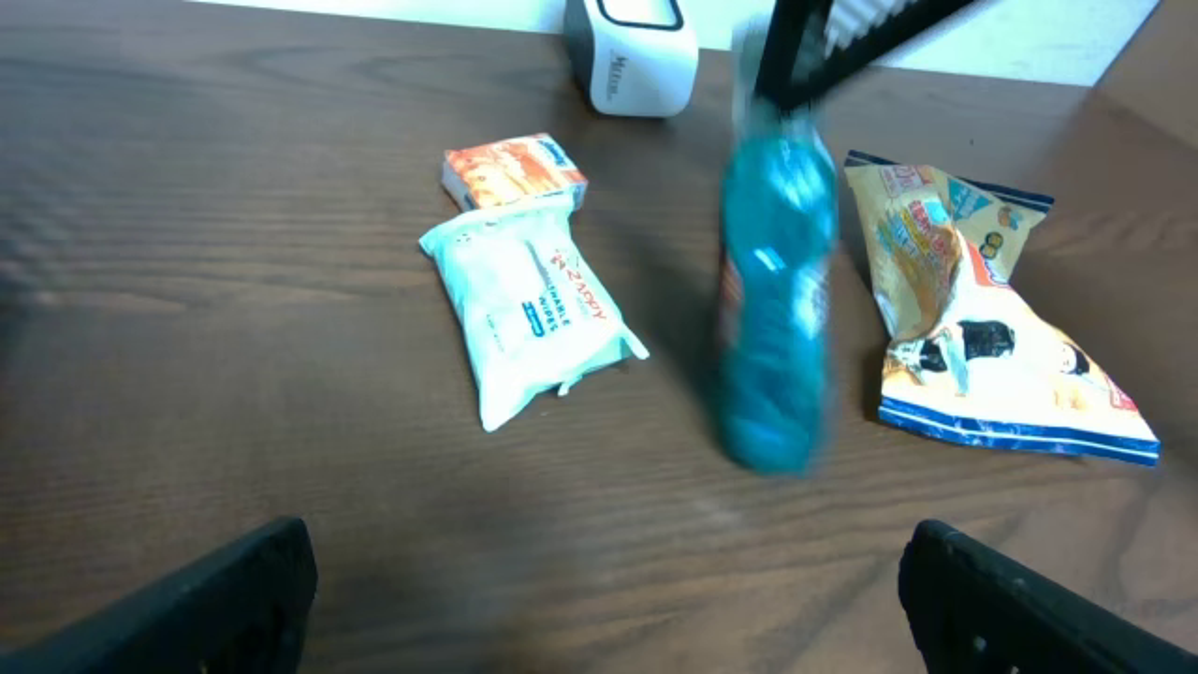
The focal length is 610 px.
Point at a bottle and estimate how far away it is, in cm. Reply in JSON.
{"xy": [779, 178], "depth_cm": 21.5}
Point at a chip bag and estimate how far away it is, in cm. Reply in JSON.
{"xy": [547, 330], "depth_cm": 28.2}
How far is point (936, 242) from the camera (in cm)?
34.5
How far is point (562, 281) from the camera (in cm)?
30.0
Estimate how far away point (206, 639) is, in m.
0.07
